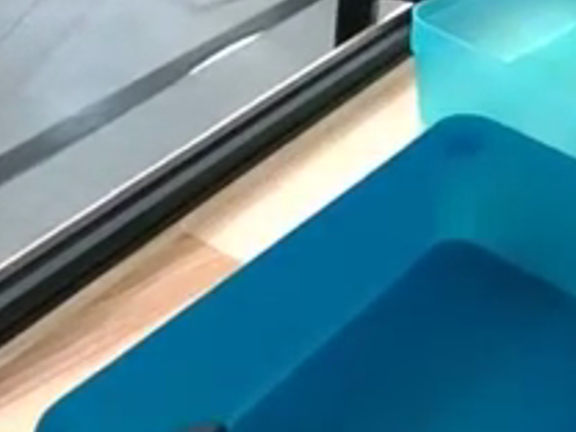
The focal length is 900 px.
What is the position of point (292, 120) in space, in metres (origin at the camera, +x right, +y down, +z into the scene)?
(0.004, -0.054, 0.526)

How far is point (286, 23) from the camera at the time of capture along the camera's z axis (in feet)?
8.378

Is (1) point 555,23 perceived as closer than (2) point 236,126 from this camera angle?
No

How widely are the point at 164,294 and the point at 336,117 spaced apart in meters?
0.171

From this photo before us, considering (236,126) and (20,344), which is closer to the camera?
(20,344)

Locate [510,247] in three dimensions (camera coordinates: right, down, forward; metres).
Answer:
(0.111, 0.016, 0.438)

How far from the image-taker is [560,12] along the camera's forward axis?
62.7cm

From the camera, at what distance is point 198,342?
0.334 metres

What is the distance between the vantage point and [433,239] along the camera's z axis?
0.448 meters

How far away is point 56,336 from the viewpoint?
411mm

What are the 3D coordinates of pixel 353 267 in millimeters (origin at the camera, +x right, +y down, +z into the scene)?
(30, 23, 402)

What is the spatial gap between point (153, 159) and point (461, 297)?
5.539 feet

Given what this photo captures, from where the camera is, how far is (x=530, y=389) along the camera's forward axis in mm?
378

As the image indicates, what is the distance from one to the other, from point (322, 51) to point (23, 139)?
0.786 metres

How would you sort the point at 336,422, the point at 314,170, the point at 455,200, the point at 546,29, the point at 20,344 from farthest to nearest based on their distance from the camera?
the point at 546,29 > the point at 314,170 > the point at 455,200 > the point at 20,344 > the point at 336,422

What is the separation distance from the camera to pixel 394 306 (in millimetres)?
420

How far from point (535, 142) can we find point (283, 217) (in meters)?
0.137

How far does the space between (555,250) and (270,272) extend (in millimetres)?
150

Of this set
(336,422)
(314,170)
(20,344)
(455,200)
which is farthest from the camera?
(314,170)

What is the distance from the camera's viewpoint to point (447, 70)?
0.500 m

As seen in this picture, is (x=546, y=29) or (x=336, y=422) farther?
(x=546, y=29)

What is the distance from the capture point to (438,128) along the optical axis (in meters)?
0.422

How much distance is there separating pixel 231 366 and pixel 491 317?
5.14 inches
